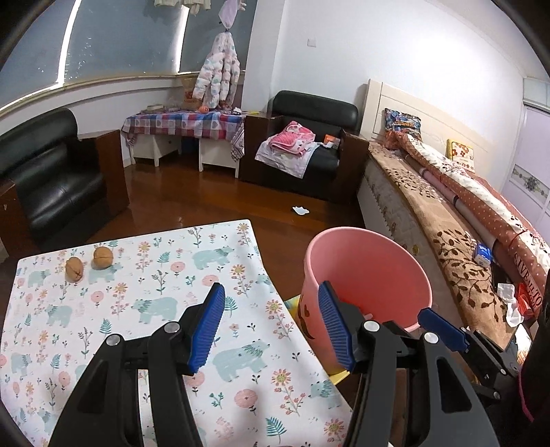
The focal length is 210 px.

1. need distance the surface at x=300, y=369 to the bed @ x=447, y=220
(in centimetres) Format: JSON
{"estimate_cm": 68.7}
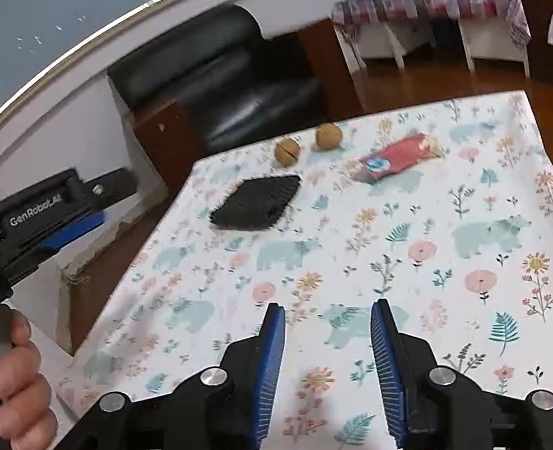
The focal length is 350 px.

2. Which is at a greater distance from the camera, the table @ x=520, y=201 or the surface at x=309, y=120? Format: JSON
{"estimate": "surface at x=309, y=120"}
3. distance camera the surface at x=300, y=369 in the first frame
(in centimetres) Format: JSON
{"estimate_cm": 19.4}
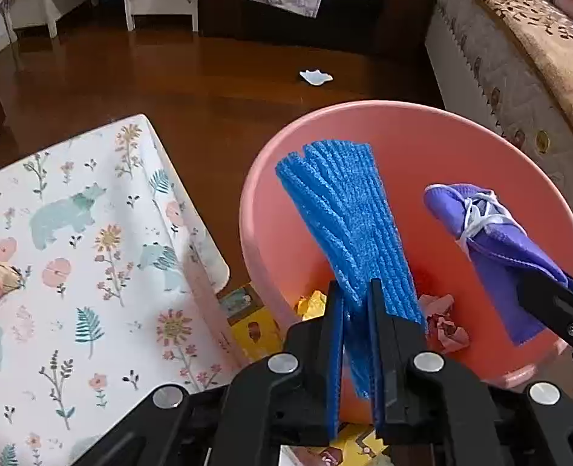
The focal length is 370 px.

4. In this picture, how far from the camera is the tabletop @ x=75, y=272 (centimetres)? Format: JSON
{"estimate_cm": 21.2}
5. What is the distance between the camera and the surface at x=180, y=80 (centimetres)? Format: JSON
{"estimate_cm": 121.8}
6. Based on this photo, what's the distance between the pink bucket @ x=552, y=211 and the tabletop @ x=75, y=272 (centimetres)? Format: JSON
{"estimate_cm": 32.7}
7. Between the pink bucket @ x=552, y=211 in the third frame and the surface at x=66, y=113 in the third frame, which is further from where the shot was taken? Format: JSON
{"estimate": "surface at x=66, y=113 in the third frame"}
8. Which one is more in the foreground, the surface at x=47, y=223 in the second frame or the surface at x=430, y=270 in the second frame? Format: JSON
{"estimate": "surface at x=47, y=223 in the second frame"}
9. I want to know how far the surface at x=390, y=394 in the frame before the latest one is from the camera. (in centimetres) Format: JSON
{"estimate_cm": 7.7}
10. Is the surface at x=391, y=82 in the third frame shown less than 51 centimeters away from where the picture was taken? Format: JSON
{"estimate": false}
